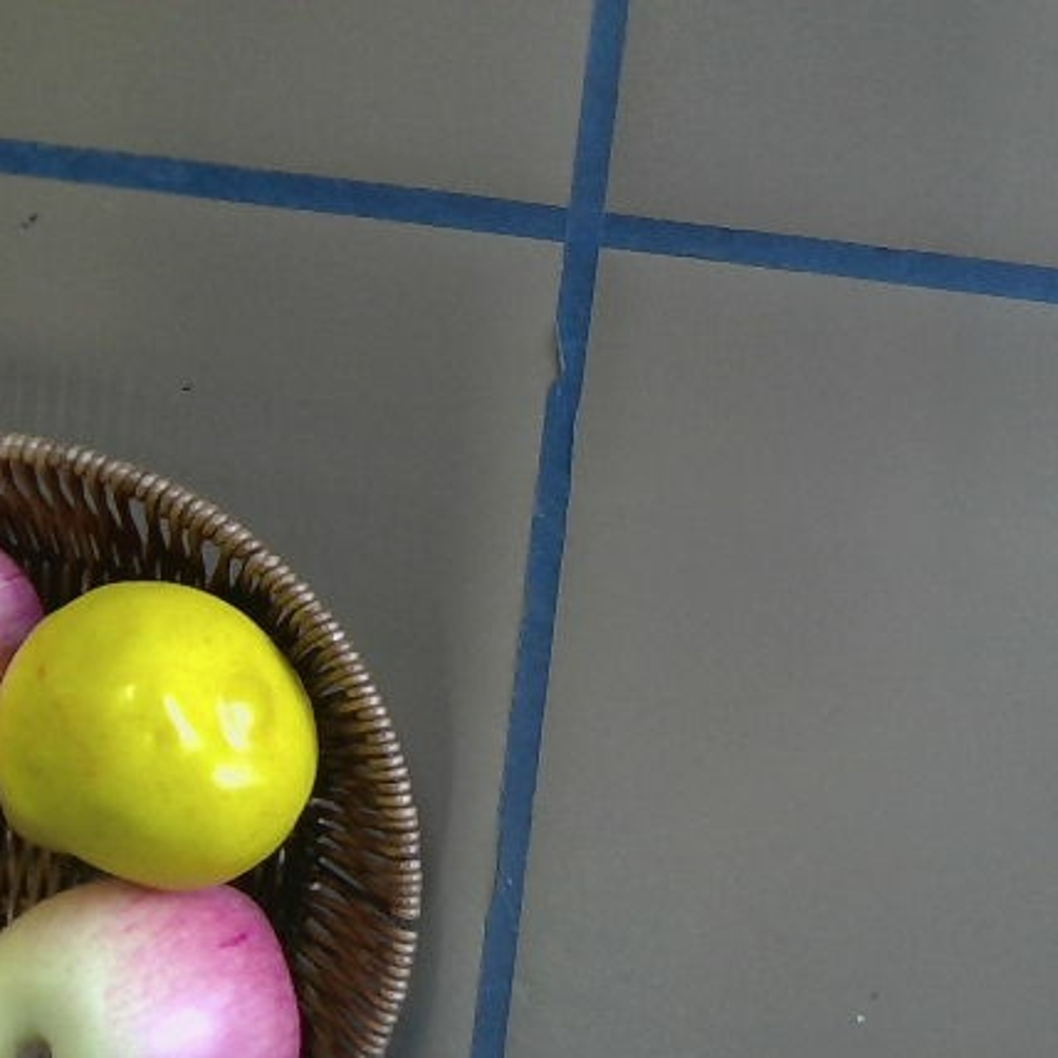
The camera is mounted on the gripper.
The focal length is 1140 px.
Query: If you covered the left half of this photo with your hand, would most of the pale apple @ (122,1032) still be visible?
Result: no
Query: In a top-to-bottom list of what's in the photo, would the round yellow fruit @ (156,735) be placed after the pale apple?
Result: no
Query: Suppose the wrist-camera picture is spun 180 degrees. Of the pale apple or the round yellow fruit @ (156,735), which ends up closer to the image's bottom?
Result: the round yellow fruit
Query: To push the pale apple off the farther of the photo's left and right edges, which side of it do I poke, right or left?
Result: left
